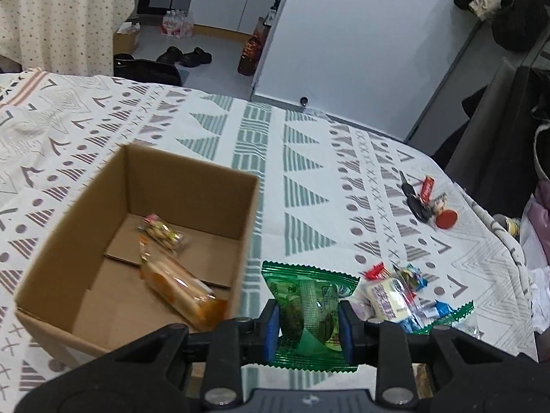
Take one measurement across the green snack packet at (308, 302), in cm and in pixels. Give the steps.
True size ≈ 4.9 cm
Endpoints: (305, 369), (310, 266)
Size in pixels = sqrt((310 - 305)^2 + (369 - 266)^2) = 103 px
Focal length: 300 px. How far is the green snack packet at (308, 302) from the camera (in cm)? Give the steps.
Distance = focal length * true size / size in pixels = 300 * 4.9 / 103 = 14.3 cm
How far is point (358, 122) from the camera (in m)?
1.561
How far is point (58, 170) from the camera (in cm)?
30.5
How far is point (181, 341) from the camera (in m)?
0.083
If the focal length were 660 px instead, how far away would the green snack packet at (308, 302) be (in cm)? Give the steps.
Distance = focal length * true size / size in pixels = 660 * 4.9 / 103 = 31.4 cm
